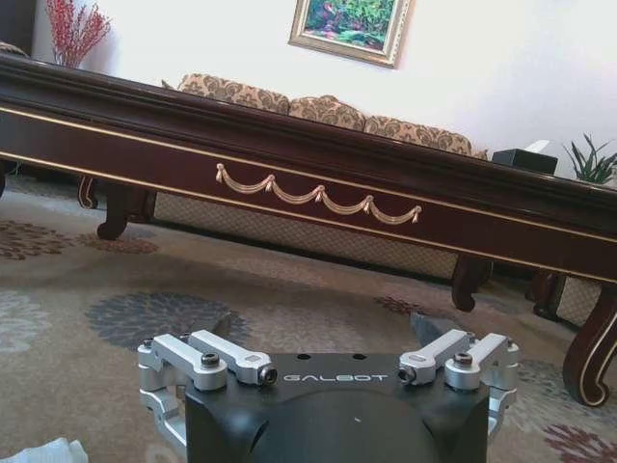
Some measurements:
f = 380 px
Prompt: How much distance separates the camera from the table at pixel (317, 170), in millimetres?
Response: 811 millimetres

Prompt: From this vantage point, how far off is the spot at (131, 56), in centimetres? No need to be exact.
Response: 273 centimetres

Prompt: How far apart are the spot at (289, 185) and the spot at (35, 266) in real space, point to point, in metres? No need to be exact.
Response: 0.78 metres

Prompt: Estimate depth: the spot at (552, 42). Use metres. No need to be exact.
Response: 2.77 metres

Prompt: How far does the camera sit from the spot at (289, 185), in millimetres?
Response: 815 millimetres

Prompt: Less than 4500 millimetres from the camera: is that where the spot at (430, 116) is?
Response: yes

